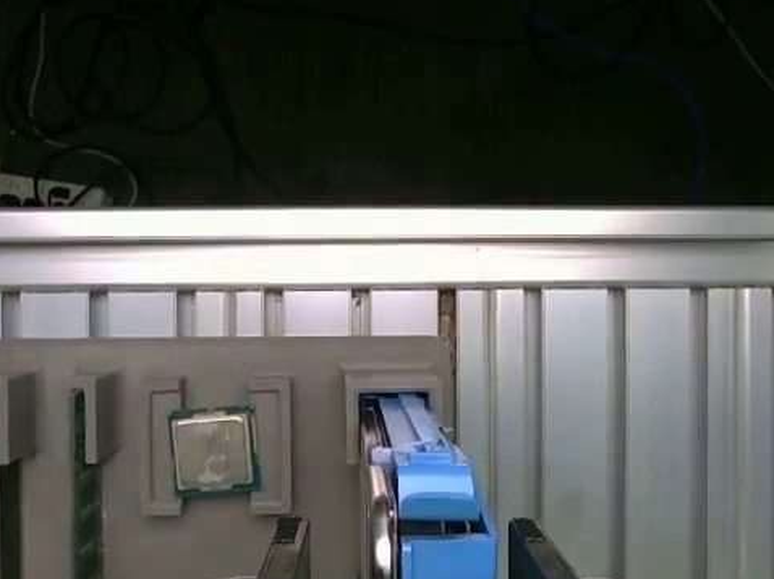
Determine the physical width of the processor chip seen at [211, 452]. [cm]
It's about 3.5 centimeters across.
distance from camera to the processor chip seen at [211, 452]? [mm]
About 273 millimeters from the camera.
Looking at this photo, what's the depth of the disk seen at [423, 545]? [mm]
137 millimeters or so.
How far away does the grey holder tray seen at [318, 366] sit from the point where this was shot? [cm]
Roughly 28.8 centimeters from the viewpoint.
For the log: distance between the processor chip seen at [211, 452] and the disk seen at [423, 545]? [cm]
My estimate is 15.9 centimeters.
